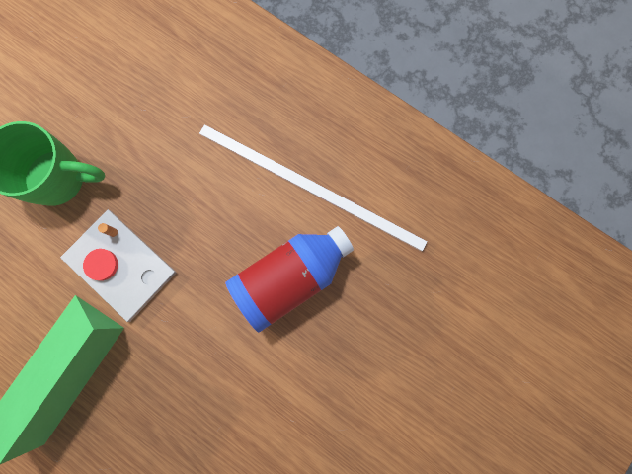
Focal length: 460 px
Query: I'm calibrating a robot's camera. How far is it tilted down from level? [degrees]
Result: 80
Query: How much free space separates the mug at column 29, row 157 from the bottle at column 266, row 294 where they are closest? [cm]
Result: 17.4
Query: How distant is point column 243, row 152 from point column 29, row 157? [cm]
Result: 23.9
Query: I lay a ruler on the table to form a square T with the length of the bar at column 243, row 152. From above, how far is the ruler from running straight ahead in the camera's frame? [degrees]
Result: 29
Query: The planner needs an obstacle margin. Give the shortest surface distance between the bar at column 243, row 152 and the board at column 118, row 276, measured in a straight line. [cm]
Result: 13.2
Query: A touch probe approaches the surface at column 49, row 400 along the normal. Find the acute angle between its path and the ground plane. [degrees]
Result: 1
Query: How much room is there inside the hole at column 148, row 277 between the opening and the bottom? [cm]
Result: 0.3
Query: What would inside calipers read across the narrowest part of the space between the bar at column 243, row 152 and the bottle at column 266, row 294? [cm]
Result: 3.2
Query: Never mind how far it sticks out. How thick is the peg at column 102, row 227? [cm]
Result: 1.0
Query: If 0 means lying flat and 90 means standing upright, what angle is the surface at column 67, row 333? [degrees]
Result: 46
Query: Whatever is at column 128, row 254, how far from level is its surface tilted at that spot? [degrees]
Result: 0
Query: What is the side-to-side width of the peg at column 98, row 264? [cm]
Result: 3.4
